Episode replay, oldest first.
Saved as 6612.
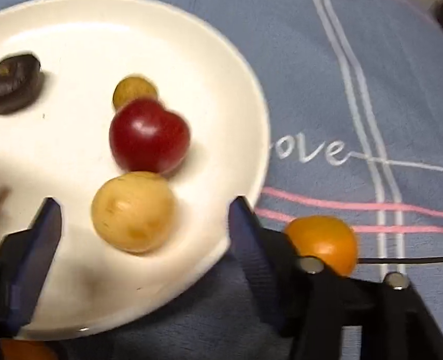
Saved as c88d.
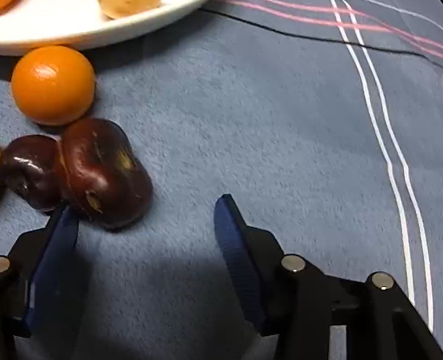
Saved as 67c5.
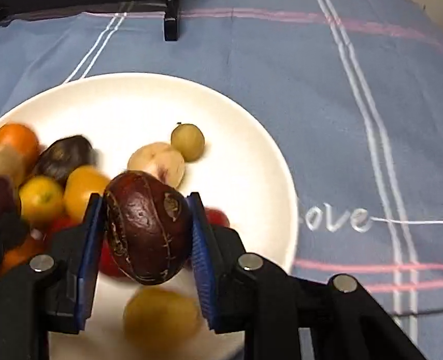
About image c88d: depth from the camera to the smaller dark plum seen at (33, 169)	101 mm
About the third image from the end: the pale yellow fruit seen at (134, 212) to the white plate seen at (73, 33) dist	175 mm
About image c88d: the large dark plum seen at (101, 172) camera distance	97 mm
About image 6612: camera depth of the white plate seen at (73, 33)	215 mm
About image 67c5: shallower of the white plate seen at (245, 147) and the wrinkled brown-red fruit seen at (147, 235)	the wrinkled brown-red fruit
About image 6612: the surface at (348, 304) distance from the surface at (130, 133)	118 mm
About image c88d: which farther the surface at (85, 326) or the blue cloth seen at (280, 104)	the blue cloth seen at (280, 104)
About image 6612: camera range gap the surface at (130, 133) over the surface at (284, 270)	58 mm
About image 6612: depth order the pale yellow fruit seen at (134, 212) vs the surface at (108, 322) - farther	the pale yellow fruit seen at (134, 212)
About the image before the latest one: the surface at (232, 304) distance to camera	119 mm
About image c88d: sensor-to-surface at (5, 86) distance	135 mm
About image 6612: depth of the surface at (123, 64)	212 mm
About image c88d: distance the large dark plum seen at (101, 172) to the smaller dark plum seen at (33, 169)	30 mm
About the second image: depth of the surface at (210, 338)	111 mm
